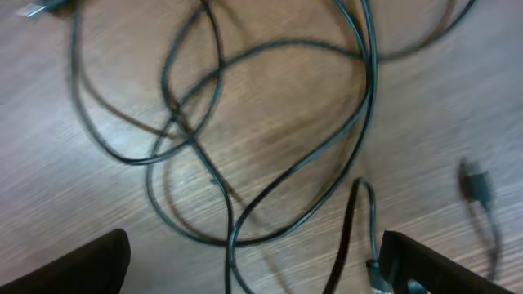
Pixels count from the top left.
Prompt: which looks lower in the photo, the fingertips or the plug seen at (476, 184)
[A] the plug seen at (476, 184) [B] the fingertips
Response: [B] the fingertips

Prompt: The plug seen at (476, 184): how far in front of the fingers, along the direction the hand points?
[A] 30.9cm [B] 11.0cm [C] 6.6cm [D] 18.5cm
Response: [C] 6.6cm

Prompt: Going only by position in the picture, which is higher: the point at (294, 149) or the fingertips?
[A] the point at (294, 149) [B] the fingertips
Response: [A] the point at (294, 149)

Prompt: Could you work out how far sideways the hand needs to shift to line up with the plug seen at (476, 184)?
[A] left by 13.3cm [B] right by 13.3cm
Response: [B] right by 13.3cm

